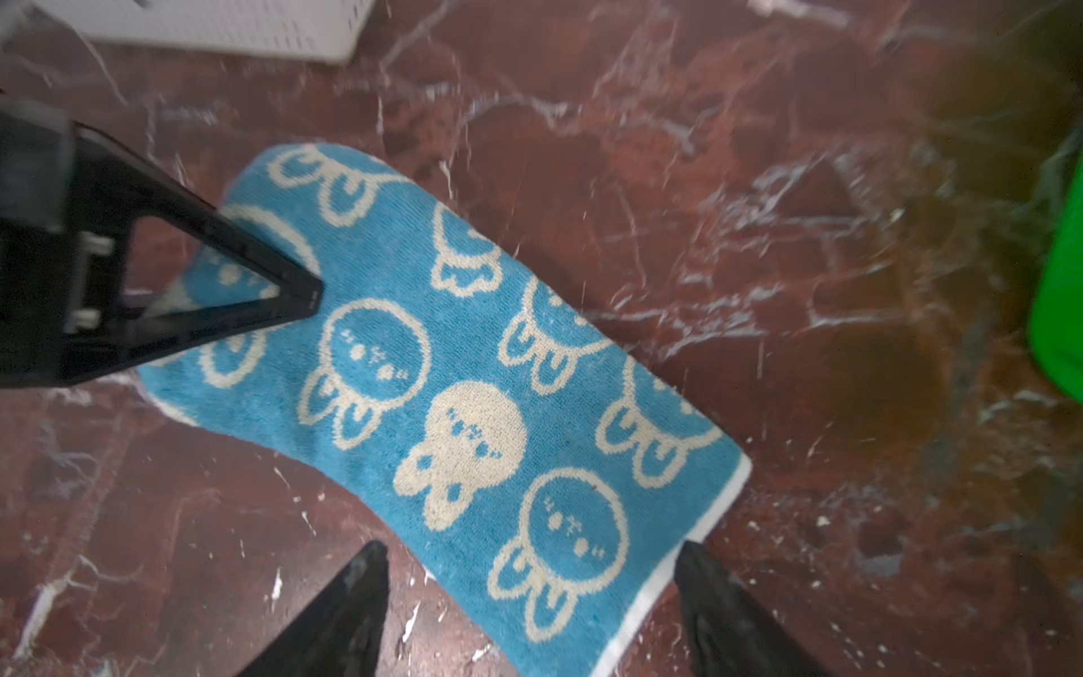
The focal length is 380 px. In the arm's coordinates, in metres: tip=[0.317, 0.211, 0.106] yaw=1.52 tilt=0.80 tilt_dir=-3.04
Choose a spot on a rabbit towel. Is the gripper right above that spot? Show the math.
Rabbit towel: at (469, 382)
Spot straight below the gripper: (551, 522)
Offset right in the picture ~ -0.038 m
Offset up in the picture ~ 0.058 m
Picture right, in the arm's axes = (cos(yaw), sin(yaw)) = (cos(1.52), sin(1.52)) = (0.051, 0.999)
Picture up, in the arm's axes = (-sin(yaw), cos(yaw)) = (-0.999, 0.051)
Move = offset right * picture right + offset up * picture up = -0.038 * (0.051, 0.999) + 0.058 * (-0.999, 0.051) = (-0.060, -0.035) m
New position = tip + move = (0.317, 0.211) + (-0.060, -0.035) = (0.257, 0.176) m
Distance to move = sqrt((-0.060)**2 + (-0.035)**2) = 0.069 m
Lined up (within 0.02 m)? 0.069 >= 0.02, so no
